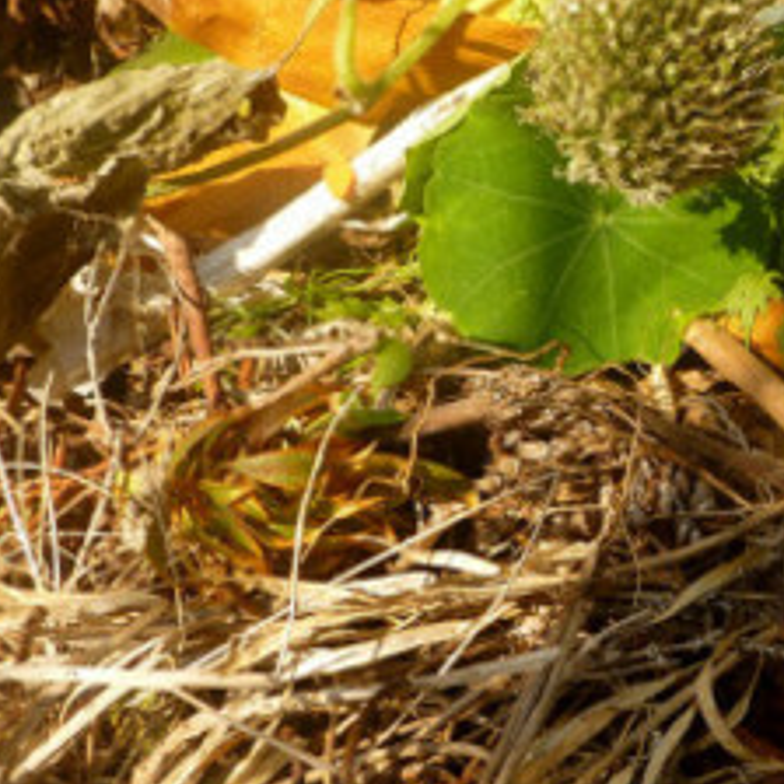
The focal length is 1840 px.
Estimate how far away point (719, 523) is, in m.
0.64
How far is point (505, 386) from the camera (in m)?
0.67
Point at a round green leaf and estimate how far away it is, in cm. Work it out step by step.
Position in the image: (565, 250)
Edge pixels: (425, 194), (712, 309)
Apparent size = sqrt((712 - 425)^2 + (309 - 194)^2) = 309 px
Physical size: about 10.8 cm
Distance = focal length * physical size / apparent size = 1840 * 10.8 / 309 = 64.3 cm
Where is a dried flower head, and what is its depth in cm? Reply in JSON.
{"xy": [656, 68], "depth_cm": 59.9}
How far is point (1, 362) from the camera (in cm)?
68.1
